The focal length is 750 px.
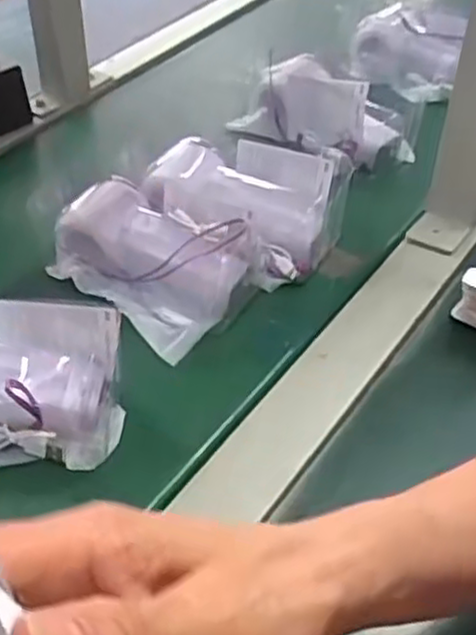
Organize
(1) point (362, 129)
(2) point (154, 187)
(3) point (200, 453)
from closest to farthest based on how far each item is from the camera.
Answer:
(3) point (200, 453) < (2) point (154, 187) < (1) point (362, 129)

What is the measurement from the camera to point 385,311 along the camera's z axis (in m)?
0.56

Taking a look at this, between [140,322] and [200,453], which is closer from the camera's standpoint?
[200,453]

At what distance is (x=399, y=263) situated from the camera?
0.60 m

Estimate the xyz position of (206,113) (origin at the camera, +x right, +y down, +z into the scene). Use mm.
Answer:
(-38, -238, 887)

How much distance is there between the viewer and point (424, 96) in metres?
0.80

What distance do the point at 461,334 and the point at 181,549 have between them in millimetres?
385

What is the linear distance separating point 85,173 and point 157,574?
71.9 cm

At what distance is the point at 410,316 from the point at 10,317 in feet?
0.93

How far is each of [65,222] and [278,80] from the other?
28.1 cm

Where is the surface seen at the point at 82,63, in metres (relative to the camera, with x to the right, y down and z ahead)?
(-0.171, -0.278, 0.818)

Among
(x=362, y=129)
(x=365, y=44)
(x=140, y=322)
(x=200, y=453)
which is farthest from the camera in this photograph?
(x=365, y=44)

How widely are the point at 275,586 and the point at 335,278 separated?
40.9 cm

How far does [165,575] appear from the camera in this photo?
19.9 cm

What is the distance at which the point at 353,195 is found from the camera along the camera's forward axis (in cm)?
72.0

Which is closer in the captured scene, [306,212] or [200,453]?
[200,453]

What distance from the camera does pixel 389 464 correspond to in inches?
19.25

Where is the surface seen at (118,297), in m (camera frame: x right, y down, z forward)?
(-0.092, -0.015, 0.567)

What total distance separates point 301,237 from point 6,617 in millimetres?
460

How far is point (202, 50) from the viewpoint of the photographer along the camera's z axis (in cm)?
91.5

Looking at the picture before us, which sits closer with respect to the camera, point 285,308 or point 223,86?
point 285,308

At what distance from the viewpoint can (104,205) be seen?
1.879 feet

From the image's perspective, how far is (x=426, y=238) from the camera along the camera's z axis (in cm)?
61.7
